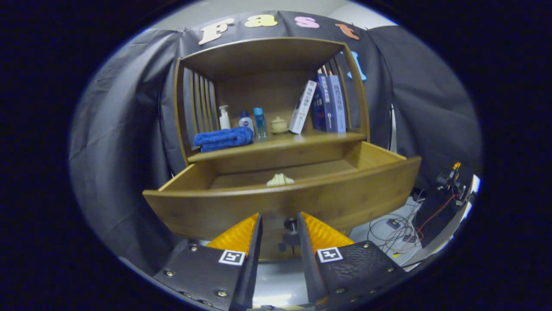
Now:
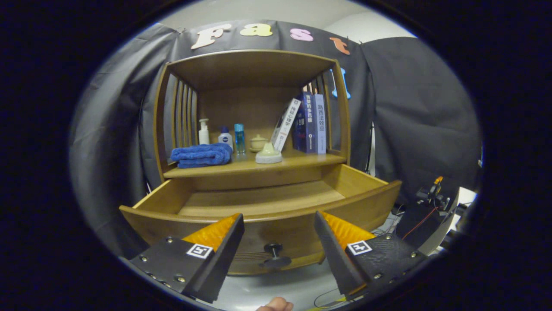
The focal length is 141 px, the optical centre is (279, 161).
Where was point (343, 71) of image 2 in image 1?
[355, 54]
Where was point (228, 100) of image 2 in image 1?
[245, 87]
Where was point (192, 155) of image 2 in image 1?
[214, 139]
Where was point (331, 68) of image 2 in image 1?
[342, 51]
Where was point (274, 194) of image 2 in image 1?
[296, 172]
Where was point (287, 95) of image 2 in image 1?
[302, 79]
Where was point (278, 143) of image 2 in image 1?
[298, 123]
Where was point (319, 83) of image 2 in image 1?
[332, 65]
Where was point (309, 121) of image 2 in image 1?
[327, 101]
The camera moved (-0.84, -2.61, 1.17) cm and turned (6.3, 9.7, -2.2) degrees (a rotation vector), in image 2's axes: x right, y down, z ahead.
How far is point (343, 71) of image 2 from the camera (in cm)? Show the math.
In image 1: (355, 54)
Lens distortion: too large to triangulate
Depth ≈ 74.0 cm
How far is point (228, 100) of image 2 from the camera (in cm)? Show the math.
In image 1: (245, 87)
Lens distortion: too large to triangulate
Depth ≈ 60.1 cm
